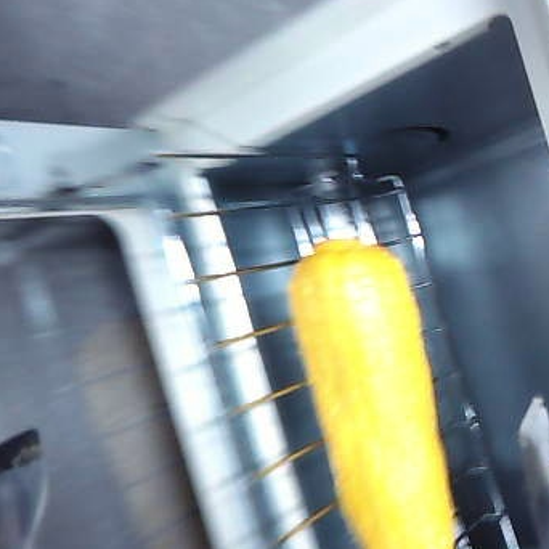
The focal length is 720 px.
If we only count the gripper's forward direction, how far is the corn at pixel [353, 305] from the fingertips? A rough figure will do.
5 inches.

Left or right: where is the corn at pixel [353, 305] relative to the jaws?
Right.

